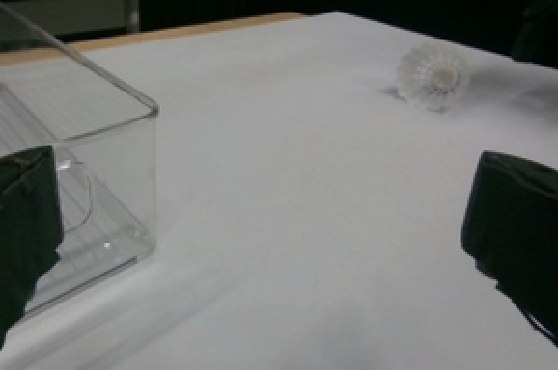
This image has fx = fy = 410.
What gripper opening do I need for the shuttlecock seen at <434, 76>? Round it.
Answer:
6 cm
